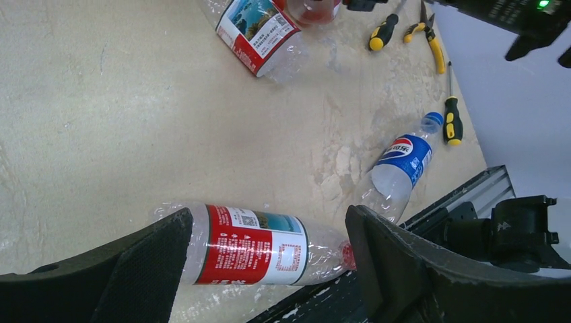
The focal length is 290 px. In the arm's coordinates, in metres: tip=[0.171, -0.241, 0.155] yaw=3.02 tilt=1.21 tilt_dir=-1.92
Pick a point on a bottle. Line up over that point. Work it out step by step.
Bottle: pixel (383, 188)
Spot straight below the gripper: (221, 224)
Offset right in the image: about 0.196 m
Offset up in the image: about 0.052 m
Image right, in the arm's axes = (cos(yaw), sin(yaw)) = (cos(3.02), sin(3.02)) = (-0.993, 0.121)
Image up, in the arm's axes = (-sin(yaw), cos(yaw)) = (-0.121, -0.993)
Move = offset right * image right + offset up * image up = 0.196 * (-0.993, 0.121) + 0.052 * (-0.121, -0.993) = (-0.201, -0.028) m
Target = tip + move = (0.171, -0.241) + (-0.201, -0.028) = (-0.030, -0.269) m
Distance to move = sqrt((-0.201)^2 + (-0.028)^2) = 0.203 m
Lined up before moving (within 0.02 m)? 0.203 >= 0.02, so no
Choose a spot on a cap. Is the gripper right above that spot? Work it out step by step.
Cap: pixel (433, 116)
Spot straight below the gripper: (221, 224)
Offset right in the image: about 0.336 m
Offset up in the image: about 0.186 m
Image right, in the arm's axes = (cos(yaw), sin(yaw)) = (cos(3.02), sin(3.02)) = (-0.993, 0.121)
Image up, in the arm's axes = (-sin(yaw), cos(yaw)) = (-0.121, -0.993)
Move = offset right * image right + offset up * image up = 0.336 * (-0.993, 0.121) + 0.186 * (-0.121, -0.993) = (-0.356, -0.144) m
Target = tip + move = (0.171, -0.241) + (-0.356, -0.144) = (-0.185, -0.385) m
Distance to move = sqrt((-0.356)^2 + (-0.144)^2) = 0.384 m
Lined up (within 0.02 m)? 0.384 >= 0.02, so no
